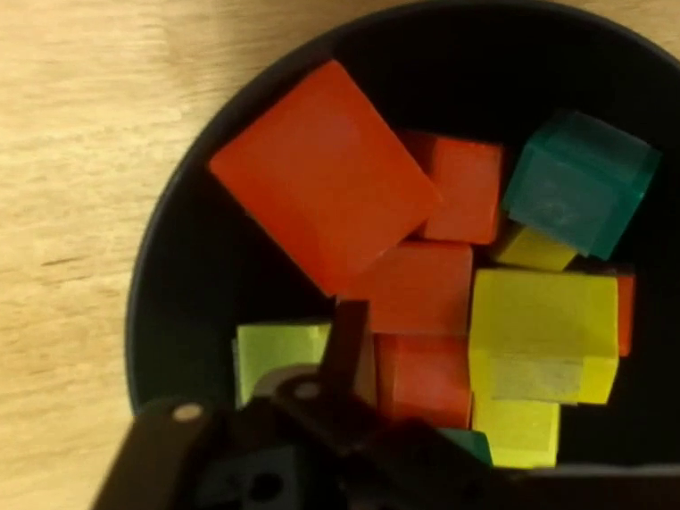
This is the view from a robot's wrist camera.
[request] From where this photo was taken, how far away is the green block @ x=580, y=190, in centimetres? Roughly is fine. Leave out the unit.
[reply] 18
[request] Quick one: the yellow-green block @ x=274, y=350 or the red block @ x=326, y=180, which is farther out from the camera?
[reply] yellow-green block
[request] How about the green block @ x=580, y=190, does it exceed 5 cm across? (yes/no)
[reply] no
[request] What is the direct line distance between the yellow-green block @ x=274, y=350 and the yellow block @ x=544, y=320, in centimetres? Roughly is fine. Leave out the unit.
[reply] 8
